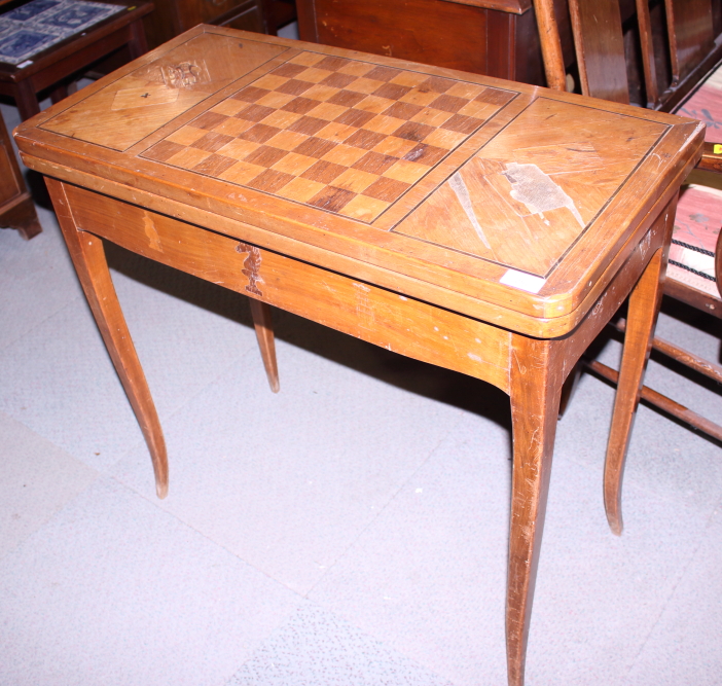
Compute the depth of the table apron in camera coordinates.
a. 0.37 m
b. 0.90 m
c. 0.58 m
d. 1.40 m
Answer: d
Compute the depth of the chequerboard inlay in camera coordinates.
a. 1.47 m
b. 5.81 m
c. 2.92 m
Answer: a
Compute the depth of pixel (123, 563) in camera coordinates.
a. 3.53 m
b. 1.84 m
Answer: b
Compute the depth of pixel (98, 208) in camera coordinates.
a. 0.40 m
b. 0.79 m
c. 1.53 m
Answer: c
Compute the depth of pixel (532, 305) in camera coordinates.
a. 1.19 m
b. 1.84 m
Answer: a
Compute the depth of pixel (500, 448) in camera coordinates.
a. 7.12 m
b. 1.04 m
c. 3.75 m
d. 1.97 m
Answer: d
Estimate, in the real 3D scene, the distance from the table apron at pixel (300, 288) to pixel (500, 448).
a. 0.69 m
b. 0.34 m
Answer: a
